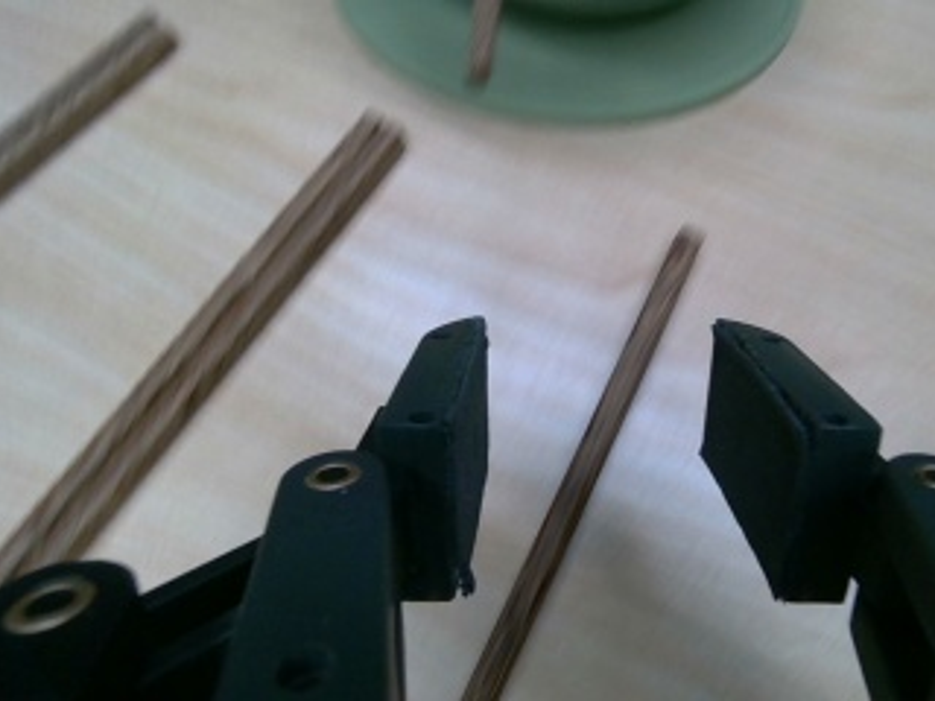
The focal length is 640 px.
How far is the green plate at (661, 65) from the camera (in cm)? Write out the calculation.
Physical size ≈ 12.0 cm
Edges: (381, 61), (772, 61)
Size in pixels = 772 - 381 = 391 px
Distance from the camera = focal length × physical size / size in pixels = 640 × 12.0 / 391 = 19.6 cm
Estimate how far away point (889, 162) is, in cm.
18.3
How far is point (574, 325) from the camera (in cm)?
15.5
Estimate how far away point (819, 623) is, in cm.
12.8
